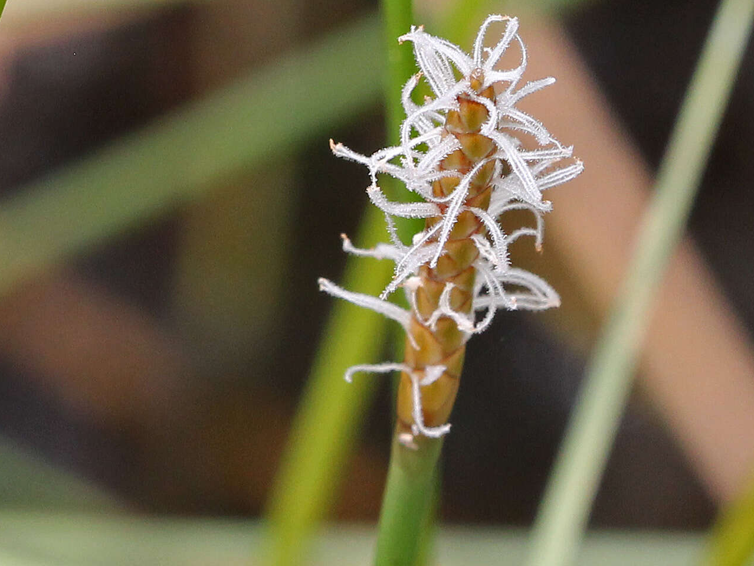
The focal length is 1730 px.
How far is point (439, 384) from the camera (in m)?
0.09
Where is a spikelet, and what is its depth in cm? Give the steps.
Position in the image: (458, 210)
Edge pixels: (415, 442), (494, 15)
Apparent size = sqrt((494 - 415)^2 + (442 - 15)^2) = 434 px
True size ≈ 2.2 cm
Depth = focal length * true size / apparent size = 1730 * 2.2 / 434 = 8.8 cm
